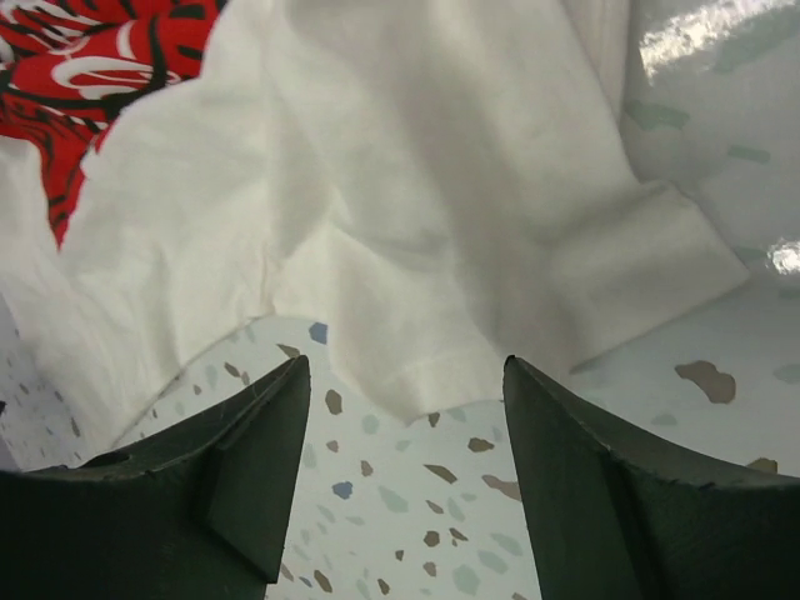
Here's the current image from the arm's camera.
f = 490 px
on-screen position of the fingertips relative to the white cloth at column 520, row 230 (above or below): below
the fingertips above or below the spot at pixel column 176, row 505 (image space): above
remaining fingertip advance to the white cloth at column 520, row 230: 5.7cm
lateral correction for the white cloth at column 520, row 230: right
